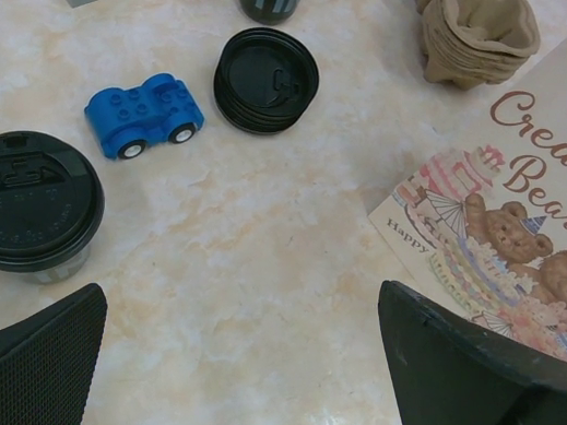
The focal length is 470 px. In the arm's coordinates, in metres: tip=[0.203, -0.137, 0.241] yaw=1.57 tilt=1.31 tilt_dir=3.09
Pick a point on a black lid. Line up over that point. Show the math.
Black lid: at (26, 198)
Spot straight below the gripper: (178, 384)
Offset right in the picture ≈ -0.104 m
Offset up in the picture ≈ 0.090 m
Picture right, in the arm's axes = (cos(yaw), sin(yaw)) = (cos(1.57), sin(1.57)) = (0.001, 1.000)
Picture up, in the arm's axes = (-sin(yaw), cos(yaw)) = (-1.000, 0.001)
Move = offset right * picture right + offset up * picture up = -0.104 * (0.001, 1.000) + 0.090 * (-1.000, 0.001) = (-0.090, -0.104) m
New position = tip + move = (0.203, -0.137) + (-0.090, -0.104) = (0.113, -0.241) m
Length of the move = sqrt((-0.090)^2 + (-0.104)^2) = 0.138 m
Lined up already (within 0.02 m)? 0.138 >= 0.02, so no
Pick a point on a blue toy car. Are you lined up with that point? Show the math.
Blue toy car: at (145, 116)
Spot straight below the gripper: (178, 384)
Offset right in the picture ≈ -0.043 m
Offset up in the picture ≈ 0.208 m
Picture right, in the arm's axes = (cos(yaw), sin(yaw)) = (cos(1.57), sin(1.57)) = (0.001, 1.000)
Picture up, in the arm's axes = (-sin(yaw), cos(yaw)) = (-1.000, 0.001)
Move = offset right * picture right + offset up * picture up = -0.043 * (0.001, 1.000) + 0.208 * (-1.000, 0.001) = (-0.208, -0.043) m
New position = tip + move = (0.203, -0.137) + (-0.208, -0.043) = (-0.005, -0.180) m
Length of the move = sqrt((-0.208)^2 + (-0.043)^2) = 0.212 m
Lined up (within 0.02 m)? 0.212 >= 0.02, so no
